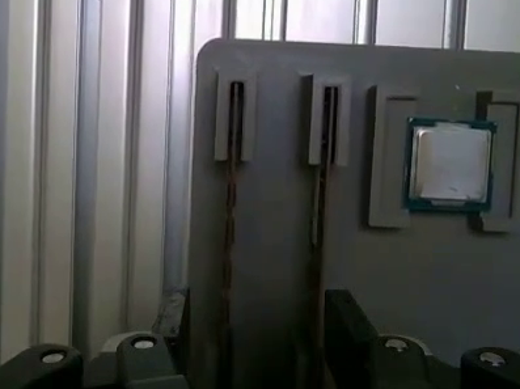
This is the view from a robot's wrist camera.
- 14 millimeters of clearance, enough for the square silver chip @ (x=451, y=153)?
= no
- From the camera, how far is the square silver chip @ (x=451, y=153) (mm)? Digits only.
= 207
